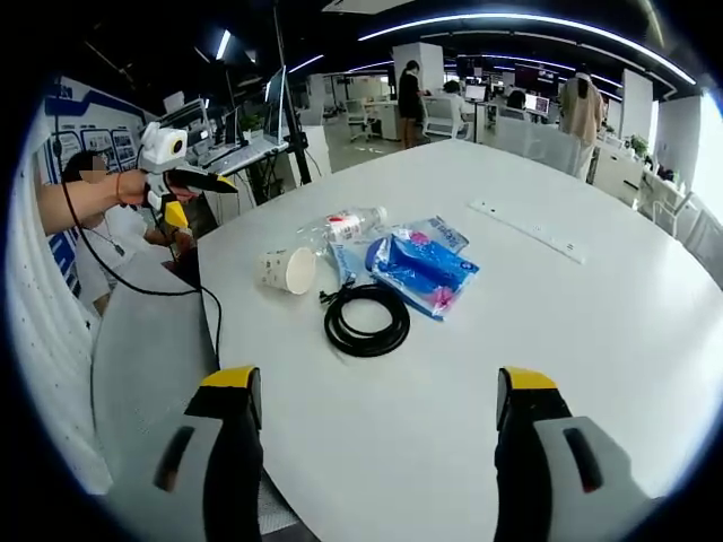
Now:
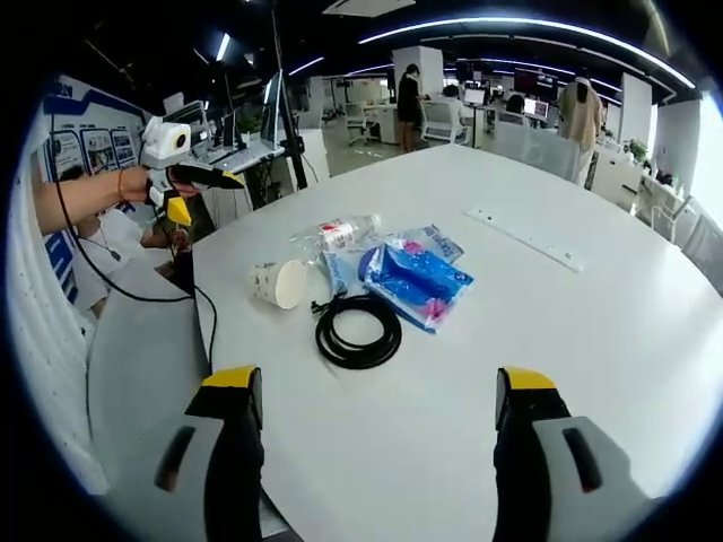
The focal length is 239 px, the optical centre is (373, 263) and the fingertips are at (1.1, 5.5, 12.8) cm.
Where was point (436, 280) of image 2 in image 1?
[443, 268]
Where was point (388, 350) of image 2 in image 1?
[396, 338]
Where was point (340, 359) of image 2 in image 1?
[349, 347]
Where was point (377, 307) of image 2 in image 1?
[385, 296]
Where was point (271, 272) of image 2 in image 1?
[283, 257]
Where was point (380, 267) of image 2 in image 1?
[387, 256]
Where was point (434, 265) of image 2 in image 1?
[440, 255]
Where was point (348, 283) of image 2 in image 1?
[356, 273]
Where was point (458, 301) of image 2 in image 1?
[465, 289]
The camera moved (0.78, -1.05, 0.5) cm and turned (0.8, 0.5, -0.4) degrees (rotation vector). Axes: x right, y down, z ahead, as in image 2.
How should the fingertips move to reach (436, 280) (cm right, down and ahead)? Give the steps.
Same point in image 1: (443, 268)
Lens distortion: small
With the camera's turn undone = (443, 268) rotated by (-0.8, -0.5, 0.4) degrees = (441, 272)
Parallax in y = 272 − 280 = -8 px, too small to triangulate
Estimated depth ≈ 30.4 cm
Right of the camera ≈ 8.3 cm
Down from the camera ≈ 2.2 cm
From the fingertips = (right, down, depth) − fingertips = (8.3, 2.2, 30.4) − (1.1, 5.5, 12.8) = (7.2, -3.3, 17.6) cm
If I closed now, would that point be between the fingertips? no
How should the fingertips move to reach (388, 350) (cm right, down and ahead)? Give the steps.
Same point in image 1: (396, 338)
Lens distortion: small
With the camera's turn undone = (396, 338) rotated by (-0.8, -0.5, 0.4) degrees = (393, 342)
Parallax in y = 342 − 350 = -8 px, too small to triangulate
Estimated depth ≈ 27.0 cm
Right of the camera ≈ 1.7 cm
Down from the camera ≈ 10.3 cm
From the fingertips = (right, down, depth) − fingertips = (1.7, 10.3, 27.0) − (1.1, 5.5, 12.8) = (0.6, 4.8, 14.2) cm
If I closed now, would that point be between the fingertips? no
